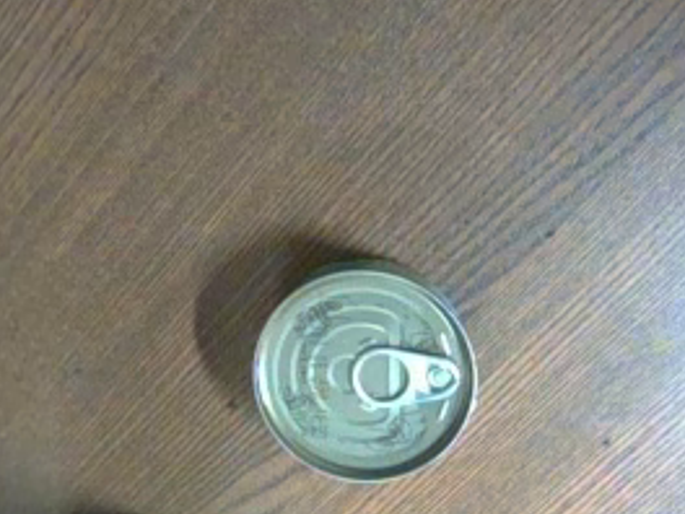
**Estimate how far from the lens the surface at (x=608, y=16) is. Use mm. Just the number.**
304

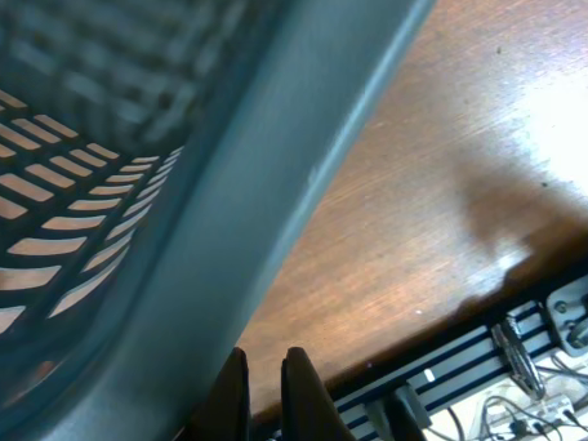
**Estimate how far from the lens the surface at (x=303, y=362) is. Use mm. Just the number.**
84

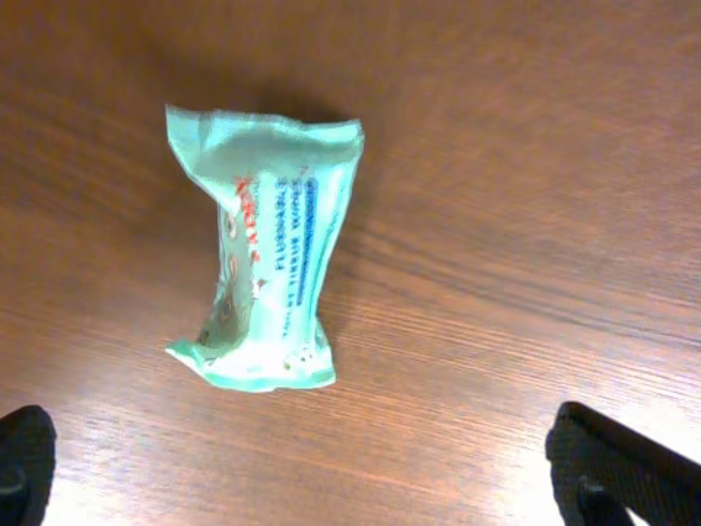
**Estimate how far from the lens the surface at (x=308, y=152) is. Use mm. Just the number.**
178

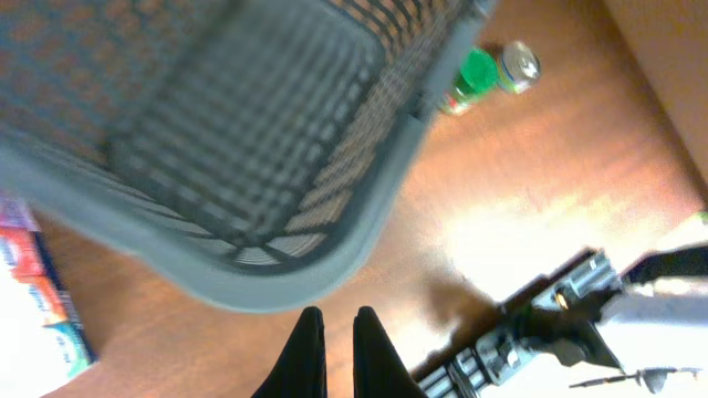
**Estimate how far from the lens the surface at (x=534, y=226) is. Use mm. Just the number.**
587

